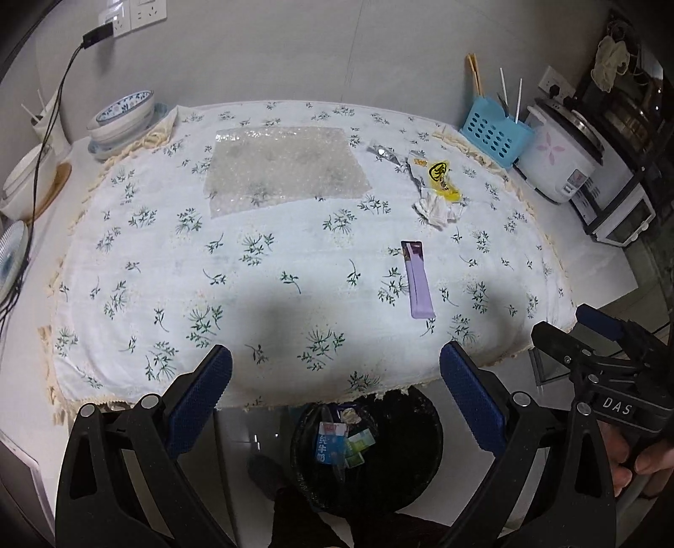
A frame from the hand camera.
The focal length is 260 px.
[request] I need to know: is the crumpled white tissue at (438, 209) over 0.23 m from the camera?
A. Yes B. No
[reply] A.
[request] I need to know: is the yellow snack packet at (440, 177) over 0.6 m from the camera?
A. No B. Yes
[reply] A.
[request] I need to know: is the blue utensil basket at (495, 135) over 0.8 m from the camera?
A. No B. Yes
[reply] A.
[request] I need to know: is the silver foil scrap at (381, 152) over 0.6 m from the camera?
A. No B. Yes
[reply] A.
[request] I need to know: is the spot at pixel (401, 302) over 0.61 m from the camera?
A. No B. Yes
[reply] A.
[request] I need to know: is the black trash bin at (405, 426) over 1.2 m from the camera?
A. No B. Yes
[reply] A.
